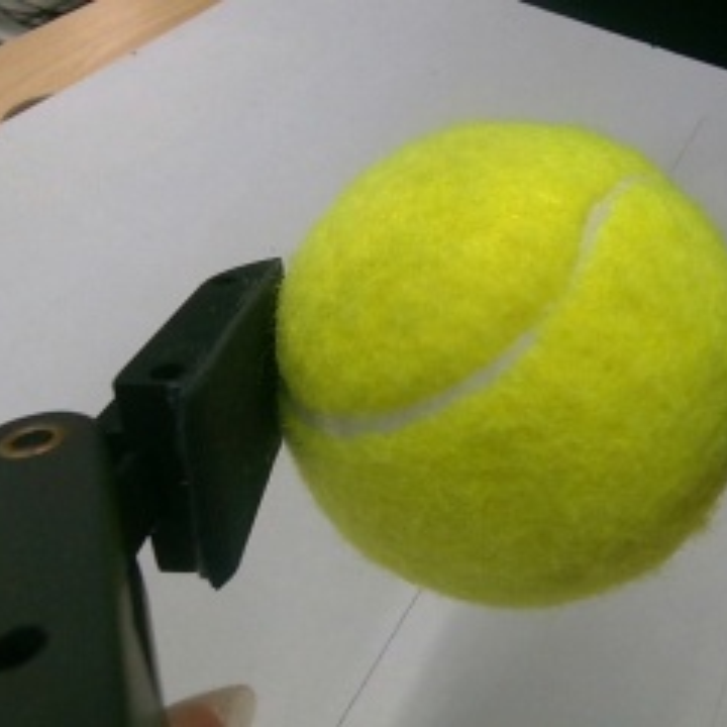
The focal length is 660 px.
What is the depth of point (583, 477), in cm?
6.2
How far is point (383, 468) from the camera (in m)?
0.065
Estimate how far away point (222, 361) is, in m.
0.079
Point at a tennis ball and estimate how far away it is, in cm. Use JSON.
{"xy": [519, 355], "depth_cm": 5.9}
